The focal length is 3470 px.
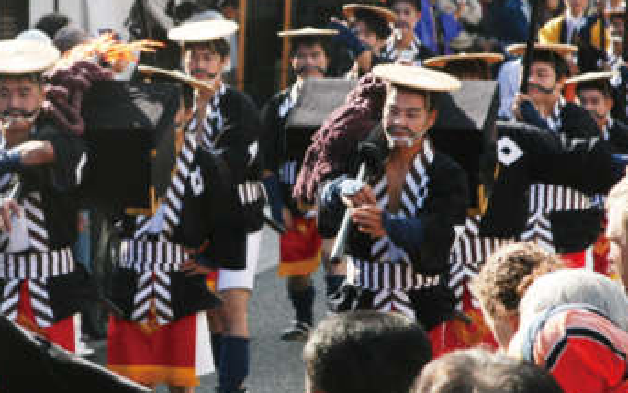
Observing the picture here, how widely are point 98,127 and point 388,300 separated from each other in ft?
4.58

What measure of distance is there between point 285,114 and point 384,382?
12.8 metres

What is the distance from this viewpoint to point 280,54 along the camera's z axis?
132ft

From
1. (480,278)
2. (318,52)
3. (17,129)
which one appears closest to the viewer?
(480,278)

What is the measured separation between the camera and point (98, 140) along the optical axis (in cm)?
1413

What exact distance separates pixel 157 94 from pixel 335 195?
3.58ft

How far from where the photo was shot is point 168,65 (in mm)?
33243

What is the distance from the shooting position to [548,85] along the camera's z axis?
1873 centimetres

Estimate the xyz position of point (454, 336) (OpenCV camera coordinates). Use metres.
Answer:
(0.58, 0.58, 14.44)

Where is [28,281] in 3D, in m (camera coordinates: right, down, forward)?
(-1.11, 0.33, 13.52)

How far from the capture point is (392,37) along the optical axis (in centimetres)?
2400

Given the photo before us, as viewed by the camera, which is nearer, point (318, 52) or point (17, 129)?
point (17, 129)

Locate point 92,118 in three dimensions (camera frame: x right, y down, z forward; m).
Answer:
(-0.91, -0.32, 14.19)

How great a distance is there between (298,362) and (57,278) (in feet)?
16.5

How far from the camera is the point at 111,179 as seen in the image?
14260mm

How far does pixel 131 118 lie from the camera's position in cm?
1418

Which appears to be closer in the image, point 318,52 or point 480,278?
point 480,278

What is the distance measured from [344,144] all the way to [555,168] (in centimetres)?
312

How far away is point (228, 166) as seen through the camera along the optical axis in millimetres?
16371

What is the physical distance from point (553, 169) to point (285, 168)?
343cm

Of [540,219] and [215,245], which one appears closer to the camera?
[215,245]

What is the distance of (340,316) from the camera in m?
7.11

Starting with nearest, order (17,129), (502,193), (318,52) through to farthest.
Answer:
(17,129) → (502,193) → (318,52)
